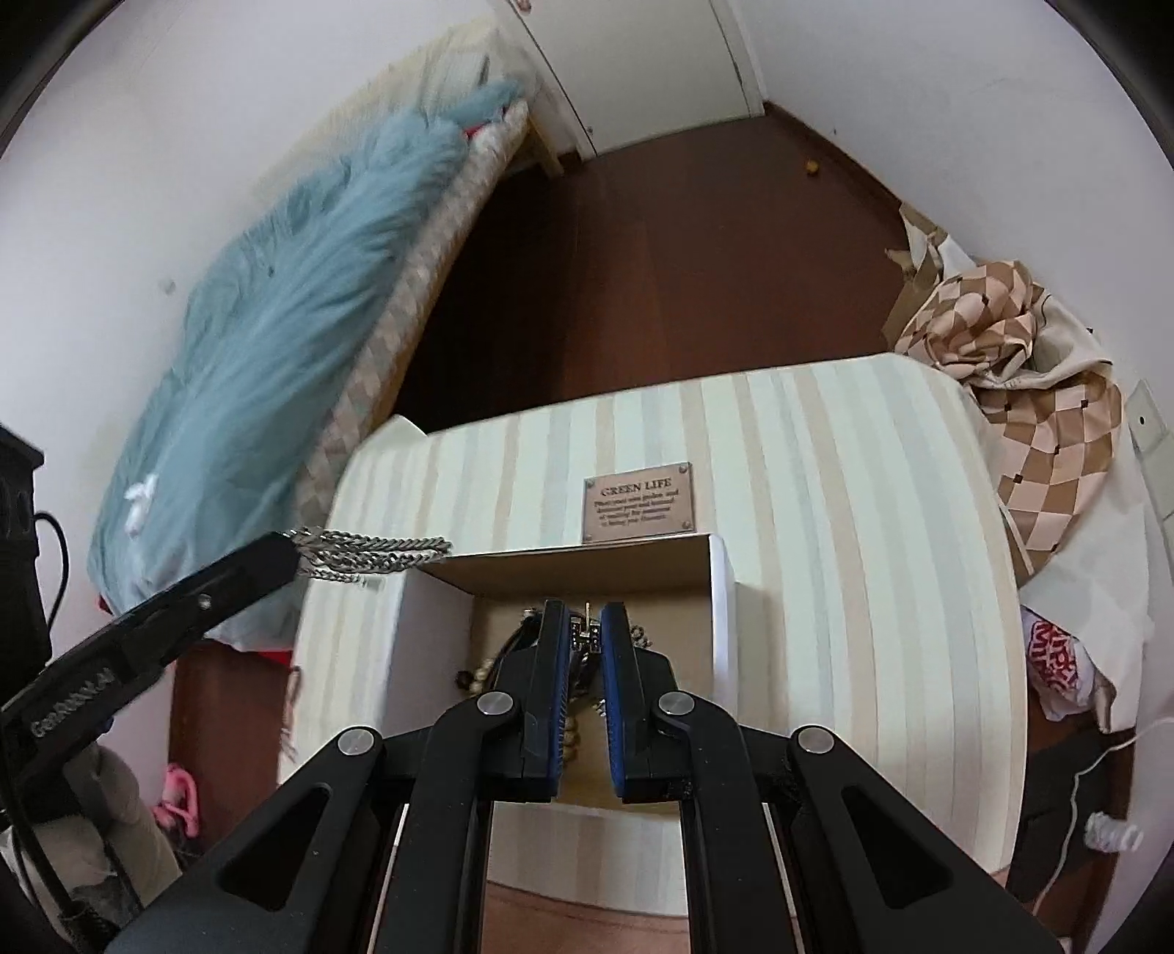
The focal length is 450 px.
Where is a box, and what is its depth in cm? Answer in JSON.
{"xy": [577, 846], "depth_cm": 20.1}
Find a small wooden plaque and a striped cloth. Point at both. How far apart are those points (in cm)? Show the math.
Small wooden plaque: at (650, 501), depth: about 28.6 cm
Striped cloth: at (841, 481), depth: about 23.8 cm
Gap across the image: about 11.2 cm
Depth gap = 28.6 - 23.8 = 4.8 cm
Distance = sqrt(gap across the image^2 + depth gap^2) = sqrt(11.2^2 + 4.8^2) = 12.2 cm
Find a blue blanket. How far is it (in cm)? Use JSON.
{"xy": [279, 319], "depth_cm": 49.6}
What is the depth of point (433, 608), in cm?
26.2
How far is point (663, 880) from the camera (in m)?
0.17
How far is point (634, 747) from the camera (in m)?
0.07
